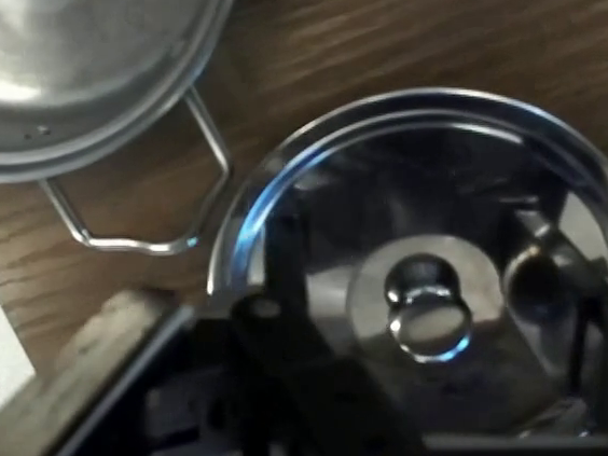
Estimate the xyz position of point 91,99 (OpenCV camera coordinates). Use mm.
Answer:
(-44, -27, 161)

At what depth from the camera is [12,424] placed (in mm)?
98

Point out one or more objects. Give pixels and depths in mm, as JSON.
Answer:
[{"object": "shiny pot", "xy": [24, 65], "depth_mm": 164}, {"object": "silvery round lid", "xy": [445, 166], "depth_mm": 163}]

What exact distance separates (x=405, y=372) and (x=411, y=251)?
0.028 m

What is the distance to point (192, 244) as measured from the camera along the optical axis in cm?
18.2

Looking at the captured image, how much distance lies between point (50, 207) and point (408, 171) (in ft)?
0.269

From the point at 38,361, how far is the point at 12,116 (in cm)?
6.7

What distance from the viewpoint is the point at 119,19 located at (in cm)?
16.0

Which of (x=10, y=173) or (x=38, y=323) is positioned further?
(x=38, y=323)

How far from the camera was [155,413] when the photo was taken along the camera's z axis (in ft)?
0.350

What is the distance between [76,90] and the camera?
16.3cm

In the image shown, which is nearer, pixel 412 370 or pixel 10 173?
pixel 10 173

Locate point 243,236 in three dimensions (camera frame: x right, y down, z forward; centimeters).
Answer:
(-1.3, 0.2, 16.9)

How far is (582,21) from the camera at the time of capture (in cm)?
15.7

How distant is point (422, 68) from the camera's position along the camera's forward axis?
0.163 metres

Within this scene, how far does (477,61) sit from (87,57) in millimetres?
81

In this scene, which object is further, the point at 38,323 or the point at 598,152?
the point at 38,323

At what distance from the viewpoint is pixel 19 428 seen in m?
0.097
